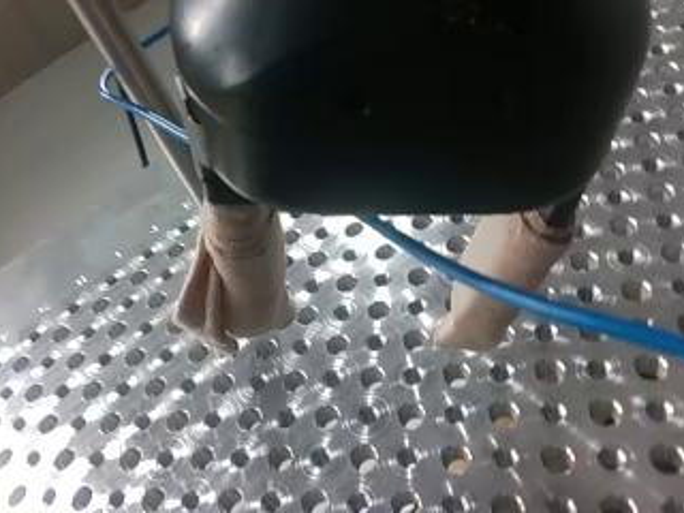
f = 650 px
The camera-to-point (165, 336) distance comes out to 256 mm.
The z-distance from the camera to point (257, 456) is 208 mm.
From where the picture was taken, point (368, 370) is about 217 mm away.
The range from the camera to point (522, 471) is 180 mm.
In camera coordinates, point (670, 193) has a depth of 230 mm.
